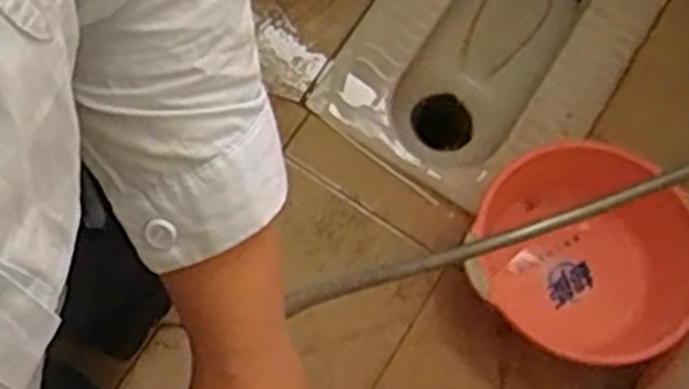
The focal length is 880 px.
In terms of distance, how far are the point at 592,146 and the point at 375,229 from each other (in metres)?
0.306

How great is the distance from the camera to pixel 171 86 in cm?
31.3

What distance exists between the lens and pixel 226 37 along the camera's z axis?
1.048ft

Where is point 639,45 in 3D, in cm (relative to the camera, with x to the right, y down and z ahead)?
(42.8, -22.0, 135.1)

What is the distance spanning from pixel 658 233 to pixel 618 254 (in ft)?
0.191

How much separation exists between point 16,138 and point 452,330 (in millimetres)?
1089

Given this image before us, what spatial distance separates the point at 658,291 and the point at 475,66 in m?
0.441

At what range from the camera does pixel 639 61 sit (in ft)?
4.435

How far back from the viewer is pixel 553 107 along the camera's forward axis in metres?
1.327

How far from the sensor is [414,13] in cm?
130.5

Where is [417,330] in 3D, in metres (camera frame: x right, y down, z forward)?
(0.097, 0.185, 1.242)

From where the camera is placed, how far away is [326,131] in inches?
49.76

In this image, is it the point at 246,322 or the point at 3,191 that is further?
the point at 246,322

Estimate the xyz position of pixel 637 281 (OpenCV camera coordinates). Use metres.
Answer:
(0.378, 0.112, 1.219)

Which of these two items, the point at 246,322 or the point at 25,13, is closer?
the point at 25,13

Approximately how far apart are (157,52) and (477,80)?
45.33 inches

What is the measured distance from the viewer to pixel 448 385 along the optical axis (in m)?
1.222

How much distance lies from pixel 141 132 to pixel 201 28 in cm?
4.4

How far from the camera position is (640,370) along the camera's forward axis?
1182 millimetres

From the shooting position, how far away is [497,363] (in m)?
1.224
